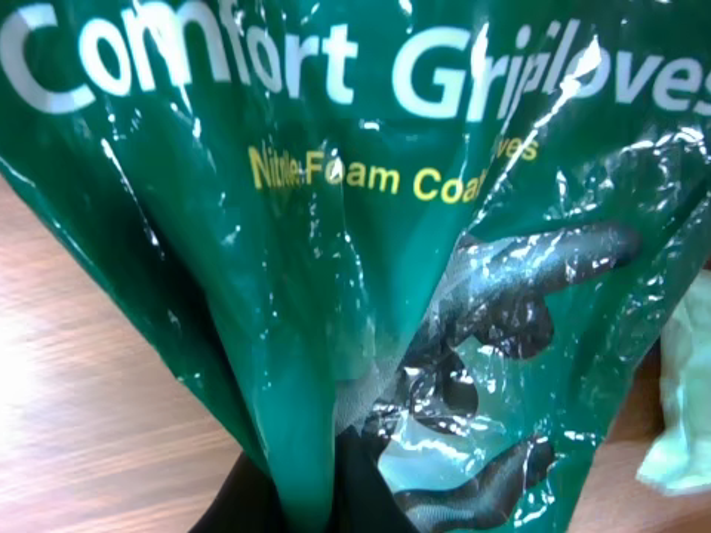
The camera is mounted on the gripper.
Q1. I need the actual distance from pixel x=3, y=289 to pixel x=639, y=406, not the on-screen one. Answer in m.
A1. ~0.246 m

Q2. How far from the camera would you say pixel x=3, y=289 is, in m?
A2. 0.164 m.

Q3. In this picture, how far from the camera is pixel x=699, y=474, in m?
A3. I'd say 0.196 m.

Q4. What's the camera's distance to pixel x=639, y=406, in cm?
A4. That's 19.7 cm.

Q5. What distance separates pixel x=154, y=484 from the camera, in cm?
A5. Depth: 17.4 cm.

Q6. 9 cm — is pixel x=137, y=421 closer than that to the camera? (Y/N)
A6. N

